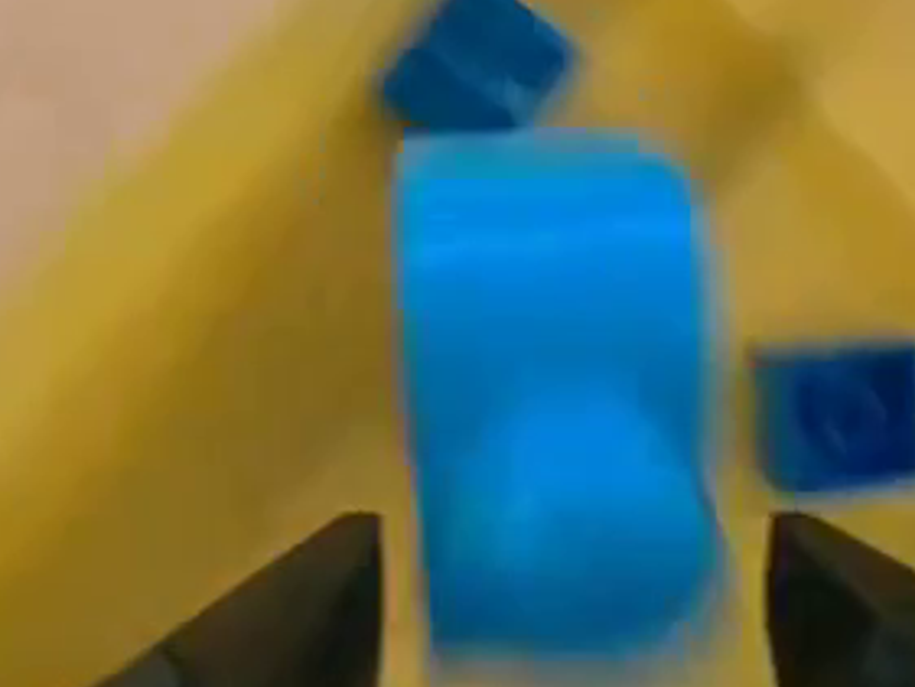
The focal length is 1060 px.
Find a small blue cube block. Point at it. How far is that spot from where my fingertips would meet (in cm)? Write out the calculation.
Where the fingertips would meet: pixel (587, 568), depth ≈ 11.0 cm
Small blue cube block: pixel (477, 76), depth ≈ 20.5 cm
Forward = object depth − fingertip depth = 20.5 − 11.0 = 9.5 cm
Right of the fingertips ≈ -1.3 cm
Down from the fingertips ≈ -7.9 cm
Total distance = √(forward² + right² + down²) = √(9.5² + (-1.3)² + (-7.9)²) = 12.4 cm
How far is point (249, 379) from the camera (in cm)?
23.1
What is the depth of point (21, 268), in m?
0.224
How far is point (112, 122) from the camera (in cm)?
22.2
